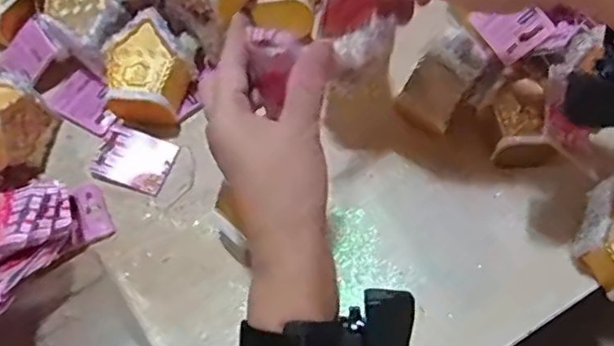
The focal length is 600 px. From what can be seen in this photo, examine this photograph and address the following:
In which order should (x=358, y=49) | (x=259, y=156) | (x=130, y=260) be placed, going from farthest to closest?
(x=130, y=260) > (x=358, y=49) > (x=259, y=156)

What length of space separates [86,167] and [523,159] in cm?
35.0

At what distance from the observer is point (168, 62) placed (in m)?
0.489

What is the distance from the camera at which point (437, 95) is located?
467 millimetres

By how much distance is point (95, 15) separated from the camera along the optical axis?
51.8 cm

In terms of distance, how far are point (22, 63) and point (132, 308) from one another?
9.19 inches

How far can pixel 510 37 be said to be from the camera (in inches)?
18.00

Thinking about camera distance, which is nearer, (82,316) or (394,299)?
(394,299)

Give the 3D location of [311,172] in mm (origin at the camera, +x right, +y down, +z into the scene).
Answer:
(3, 0, 328)

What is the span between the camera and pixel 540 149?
0.451m

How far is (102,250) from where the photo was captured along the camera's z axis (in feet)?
1.569

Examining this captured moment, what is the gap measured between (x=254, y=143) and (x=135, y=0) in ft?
0.865

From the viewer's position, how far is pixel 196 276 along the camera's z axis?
1.539ft

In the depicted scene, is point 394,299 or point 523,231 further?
point 523,231

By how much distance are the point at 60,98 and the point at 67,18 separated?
0.221 ft

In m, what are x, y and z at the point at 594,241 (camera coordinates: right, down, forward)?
(0.209, 0.049, 0.418)

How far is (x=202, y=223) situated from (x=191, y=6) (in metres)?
0.177

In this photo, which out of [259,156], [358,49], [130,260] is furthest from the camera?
[130,260]

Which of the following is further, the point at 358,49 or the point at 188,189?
the point at 188,189

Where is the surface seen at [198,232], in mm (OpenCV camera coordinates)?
(-83, 47, 479)

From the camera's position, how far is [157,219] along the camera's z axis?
0.487 metres

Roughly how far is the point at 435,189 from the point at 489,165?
0.049m

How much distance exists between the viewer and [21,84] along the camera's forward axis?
0.484 meters
